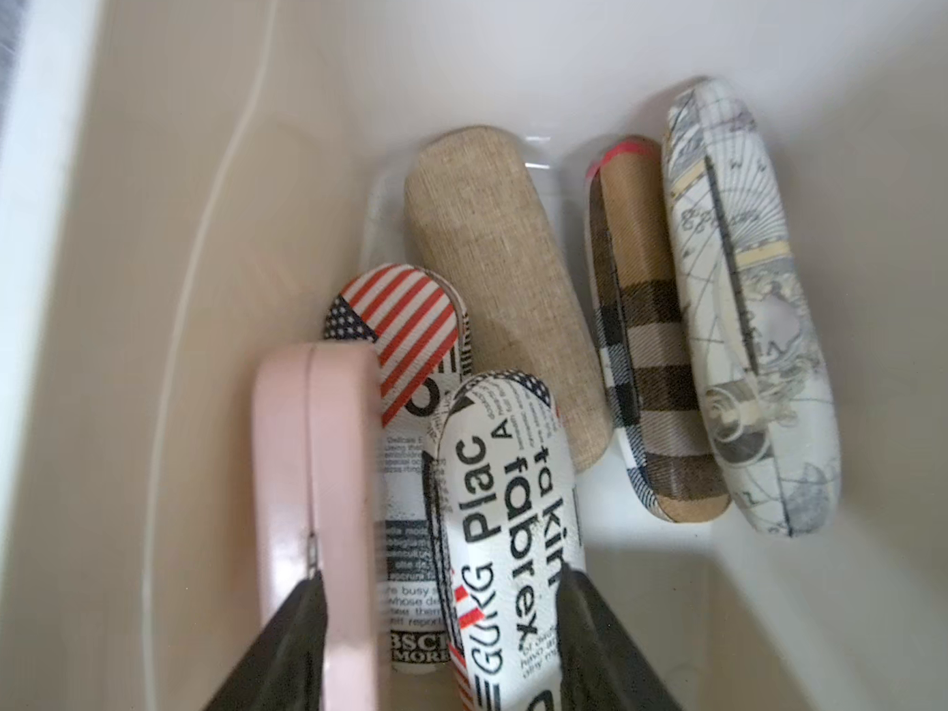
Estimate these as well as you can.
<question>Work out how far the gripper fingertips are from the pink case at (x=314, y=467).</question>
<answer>43 millimetres.</answer>
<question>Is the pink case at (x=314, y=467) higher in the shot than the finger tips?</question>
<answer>Yes.</answer>
